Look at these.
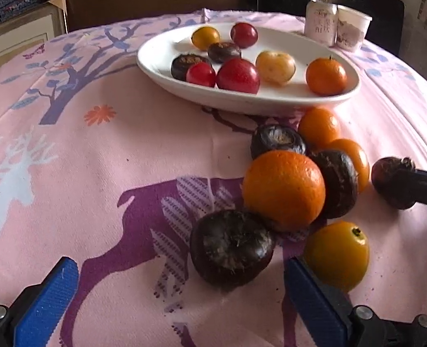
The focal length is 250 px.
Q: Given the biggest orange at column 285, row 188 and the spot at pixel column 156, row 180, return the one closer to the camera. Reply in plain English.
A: In the comparison between the biggest orange at column 285, row 188 and the spot at pixel column 156, row 180, the closer to the camera is the biggest orange at column 285, row 188.
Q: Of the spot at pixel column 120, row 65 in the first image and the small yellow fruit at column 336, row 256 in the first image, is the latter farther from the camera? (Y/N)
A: N
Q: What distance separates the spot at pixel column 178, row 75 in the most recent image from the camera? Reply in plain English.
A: The distance between the lens and the spot at pixel column 178, row 75 in the most recent image is 244 mm.
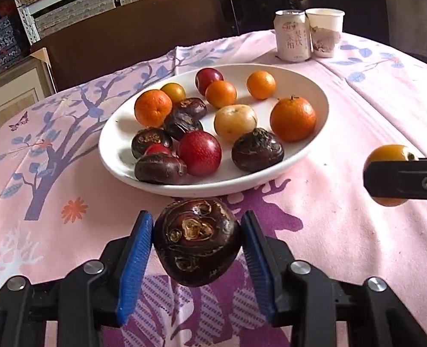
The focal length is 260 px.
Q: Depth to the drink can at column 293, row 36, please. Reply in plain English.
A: The depth of the drink can at column 293, row 36 is 396 mm.
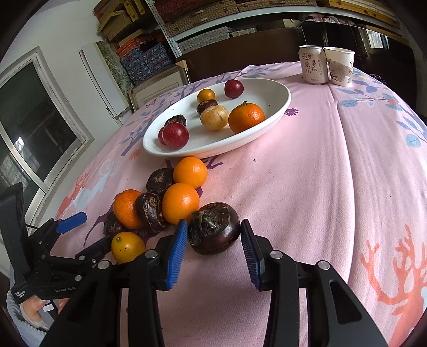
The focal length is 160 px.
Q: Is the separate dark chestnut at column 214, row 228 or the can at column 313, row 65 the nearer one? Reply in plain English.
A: Of the separate dark chestnut at column 214, row 228 and the can at column 313, row 65, the lower depth value goes to the separate dark chestnut.
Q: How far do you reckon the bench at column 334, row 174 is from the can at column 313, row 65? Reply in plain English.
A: Measured point to point, the bench at column 334, row 174 and the can at column 313, row 65 are 278 mm apart.
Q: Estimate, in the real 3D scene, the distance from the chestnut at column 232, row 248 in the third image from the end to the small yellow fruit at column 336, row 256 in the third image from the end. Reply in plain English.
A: Measured in 3D, the distance from the chestnut at column 232, row 248 in the third image from the end to the small yellow fruit at column 336, row 256 in the third image from the end is 50 mm.
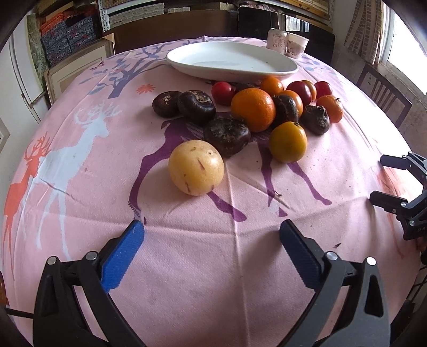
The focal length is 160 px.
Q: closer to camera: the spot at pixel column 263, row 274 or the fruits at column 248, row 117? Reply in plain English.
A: In the comparison between the spot at pixel column 263, row 274 and the fruits at column 248, row 117, the closer to the camera is the spot at pixel column 263, row 274.
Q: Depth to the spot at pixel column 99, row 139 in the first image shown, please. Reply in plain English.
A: The distance from the camera to the spot at pixel column 99, row 139 in the first image shown comes out to 198 mm.
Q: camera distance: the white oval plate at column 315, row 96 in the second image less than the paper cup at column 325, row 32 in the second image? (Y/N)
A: Y
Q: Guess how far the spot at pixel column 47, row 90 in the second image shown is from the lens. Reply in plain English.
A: The spot at pixel column 47, row 90 in the second image shown is at a depth of 954 mm.
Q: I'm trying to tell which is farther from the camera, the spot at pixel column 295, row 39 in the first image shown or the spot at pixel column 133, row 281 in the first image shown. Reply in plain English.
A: Ranking the spot at pixel column 295, row 39 in the first image shown and the spot at pixel column 133, row 281 in the first image shown by depth, the farther comes out as the spot at pixel column 295, row 39 in the first image shown.
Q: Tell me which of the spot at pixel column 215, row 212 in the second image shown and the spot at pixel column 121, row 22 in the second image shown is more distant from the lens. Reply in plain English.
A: Ranking the spot at pixel column 215, row 212 in the second image shown and the spot at pixel column 121, row 22 in the second image shown by depth, the farther comes out as the spot at pixel column 121, row 22 in the second image shown.
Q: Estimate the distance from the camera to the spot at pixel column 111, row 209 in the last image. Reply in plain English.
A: The camera sees the spot at pixel column 111, row 209 in the last image at a depth of 119 mm.
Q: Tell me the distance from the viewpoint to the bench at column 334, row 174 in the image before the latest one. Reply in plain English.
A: The bench at column 334, row 174 in the image before the latest one lies at roughly 129 mm from the camera.
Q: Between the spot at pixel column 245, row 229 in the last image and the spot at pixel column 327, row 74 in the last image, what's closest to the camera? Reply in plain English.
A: Between the spot at pixel column 245, row 229 in the last image and the spot at pixel column 327, row 74 in the last image, the one closer to the camera is the spot at pixel column 245, row 229 in the last image.
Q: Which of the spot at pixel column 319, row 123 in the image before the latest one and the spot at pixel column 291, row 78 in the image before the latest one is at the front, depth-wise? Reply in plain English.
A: Between the spot at pixel column 319, row 123 in the image before the latest one and the spot at pixel column 291, row 78 in the image before the latest one, the one more in the foreground is the spot at pixel column 319, row 123 in the image before the latest one.
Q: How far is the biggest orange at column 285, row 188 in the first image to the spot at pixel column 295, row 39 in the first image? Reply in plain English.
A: In the real scene, the biggest orange at column 285, row 188 in the first image and the spot at pixel column 295, row 39 in the first image are separated by 313 mm, point to point.
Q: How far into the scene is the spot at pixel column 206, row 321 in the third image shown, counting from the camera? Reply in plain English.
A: The estimated depth of the spot at pixel column 206, row 321 in the third image shown from the camera is 90 mm.
